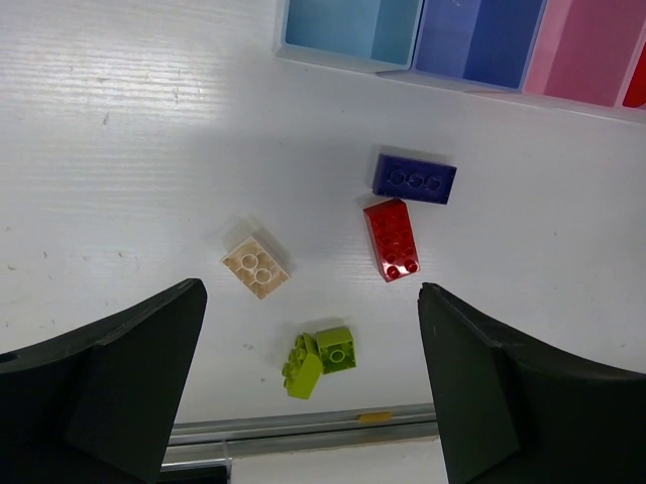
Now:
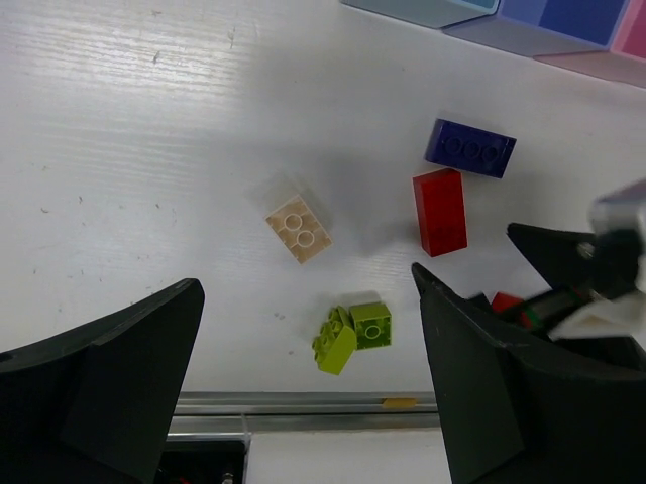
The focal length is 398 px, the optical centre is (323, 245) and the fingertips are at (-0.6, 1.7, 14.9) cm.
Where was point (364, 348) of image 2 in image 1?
[331, 372]
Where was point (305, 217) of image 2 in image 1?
[260, 256]
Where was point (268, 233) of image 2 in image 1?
[228, 272]
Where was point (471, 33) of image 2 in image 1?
[401, 77]
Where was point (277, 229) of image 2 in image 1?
[234, 269]
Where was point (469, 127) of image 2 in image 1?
[411, 160]
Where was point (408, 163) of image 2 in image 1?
[357, 197]
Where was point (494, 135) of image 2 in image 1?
[435, 165]
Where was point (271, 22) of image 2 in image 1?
[212, 80]
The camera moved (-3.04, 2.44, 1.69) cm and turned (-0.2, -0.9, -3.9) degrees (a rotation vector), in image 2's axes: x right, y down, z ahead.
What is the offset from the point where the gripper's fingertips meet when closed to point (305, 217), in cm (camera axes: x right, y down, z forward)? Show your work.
In image 1: (260, 256)
Lens distortion: small
Without the rotation = (260, 256) rotated by (0.2, 0.9, 3.9) degrees = (266, 250)
Shift in x = 266 - 305 = -39 px
Pixels from centre = 266 - 323 = -57 px
Depth = (focal length * move right - pixels from centre * move ahead) / shift = (398 * (-3.04) - (-57) * 1.69) / (-39) = (-1209.92 - (-96.33)) / (-39) = -1113.59 / (-39) = 28.6 cm
Right of the camera = (x - centre x) * depth / focal length = (305 - 323) * 28.6 / 398 = -1.3 cm
Down from the camera = (y - centre y) * depth / focal length = (217 - 245) * 28.6 / 398 = -2.0 cm
Offset = (right, down, depth) - fingertips = (-1.3, -2.0, 28.6) - (-0.6, 1.7, 14.9) = (-0.7, -3.7, 13.7) cm
Is that point where the fingertips would close? no
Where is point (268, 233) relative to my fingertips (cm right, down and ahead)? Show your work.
In image 1: (228, 272)
Lens distortion: small
Without the rotation = (228, 272) rotated by (0.2, 0.9, 3.9) degrees = (233, 264)
Shift in x = 233 - 268 = -35 px
Pixels from centre = 233 - 323 = -90 px
Depth = (focal length * move right - pixels from centre * move ahead) / shift = (398 * (-3.04) - (-90) * 1.69) / (-35) = (-1209.92 - (-152.1)) / (-35) = -1057.82 / (-35) = 30.2 cm
Right of the camera = (x - centre x) * depth / focal length = (268 - 323) * 30.2 / 398 = -4.2 cm
Down from the camera = (y - centre y) * depth / focal length = (233 - 245) * 30.2 / 398 = -0.9 cm
Offset = (right, down, depth) - fingertips = (-4.2, -0.9, 30.2) - (-0.6, 1.7, 14.9) = (-3.6, -2.6, 15.3) cm
Is that point where the fingertips would close? no
